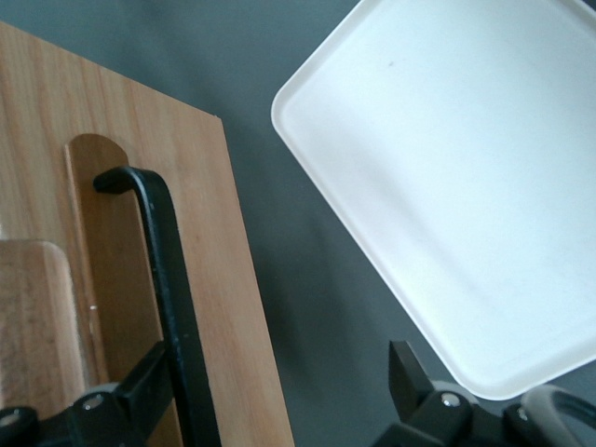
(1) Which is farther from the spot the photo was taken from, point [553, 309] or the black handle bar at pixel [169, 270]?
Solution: I'd go with point [553, 309].
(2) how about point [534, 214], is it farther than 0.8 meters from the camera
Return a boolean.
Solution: False
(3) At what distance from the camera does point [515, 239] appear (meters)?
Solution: Roughly 0.317 meters.
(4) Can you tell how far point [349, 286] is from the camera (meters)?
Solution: Approximately 0.387 meters.
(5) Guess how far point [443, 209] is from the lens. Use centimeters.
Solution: I'd say 34.3 centimeters.
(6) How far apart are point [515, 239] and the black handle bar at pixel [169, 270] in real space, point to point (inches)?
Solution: I get 11.9 inches.
